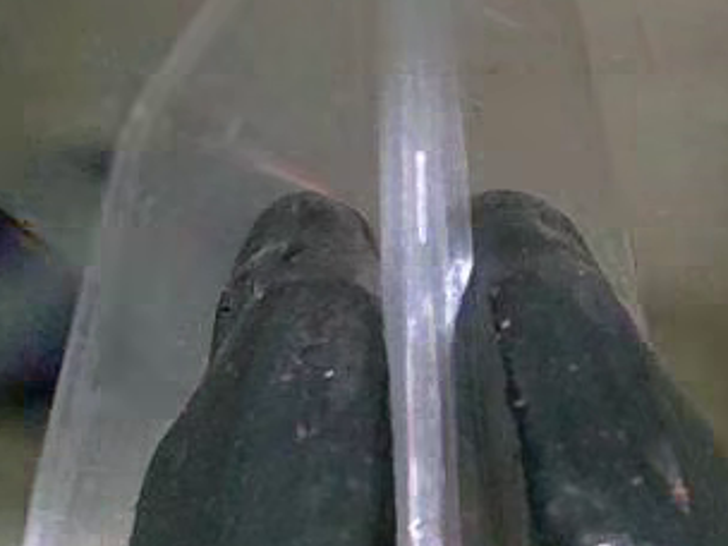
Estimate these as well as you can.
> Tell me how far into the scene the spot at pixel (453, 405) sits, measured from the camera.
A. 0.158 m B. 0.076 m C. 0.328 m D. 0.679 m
B
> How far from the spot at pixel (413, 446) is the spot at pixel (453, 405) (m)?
0.005 m.
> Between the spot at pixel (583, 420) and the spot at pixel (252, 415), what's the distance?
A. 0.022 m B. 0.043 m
A
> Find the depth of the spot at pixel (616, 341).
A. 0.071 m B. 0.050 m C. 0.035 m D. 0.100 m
A
